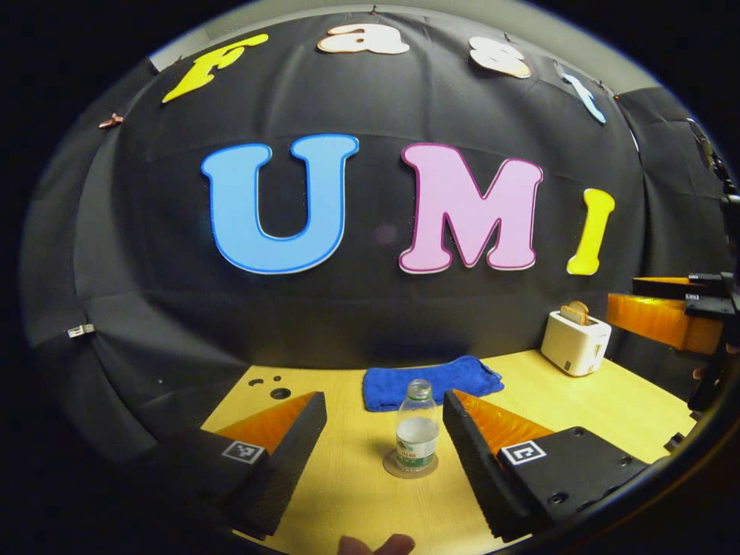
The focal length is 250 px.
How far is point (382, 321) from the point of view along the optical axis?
56.4cm

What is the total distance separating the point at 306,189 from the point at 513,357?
2.535ft

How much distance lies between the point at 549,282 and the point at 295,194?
690mm

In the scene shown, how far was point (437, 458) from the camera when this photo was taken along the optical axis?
1.017 ft

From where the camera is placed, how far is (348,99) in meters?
0.401

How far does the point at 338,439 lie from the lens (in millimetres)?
390

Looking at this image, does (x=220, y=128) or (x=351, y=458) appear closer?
(x=351, y=458)

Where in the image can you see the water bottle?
[418, 427]

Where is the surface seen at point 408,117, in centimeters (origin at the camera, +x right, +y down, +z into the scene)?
(7.5, -38.2, 41.8)

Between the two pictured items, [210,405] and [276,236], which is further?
[210,405]

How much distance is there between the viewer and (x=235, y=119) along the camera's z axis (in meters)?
0.389

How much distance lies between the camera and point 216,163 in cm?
41.2

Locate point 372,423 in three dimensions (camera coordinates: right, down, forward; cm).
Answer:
(0.1, 34.6, 44.1)

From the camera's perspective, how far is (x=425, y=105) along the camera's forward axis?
1.343 feet

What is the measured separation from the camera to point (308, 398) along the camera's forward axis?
140mm

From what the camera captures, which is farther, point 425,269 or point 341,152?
point 425,269

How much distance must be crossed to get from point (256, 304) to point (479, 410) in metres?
0.535

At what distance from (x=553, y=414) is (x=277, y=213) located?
770mm
